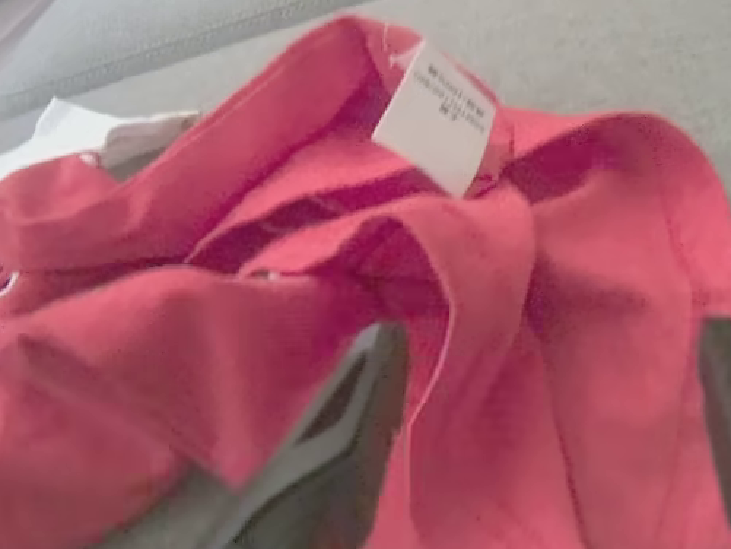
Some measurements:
What's the depth to pixel [469, 165], in m? Digits only. Answer: 0.173
What's the depth to pixel [708, 238], in m? Digits only. Answer: 0.164
What's the depth to pixel [5, 508], in m? Digits only. Answer: 0.171
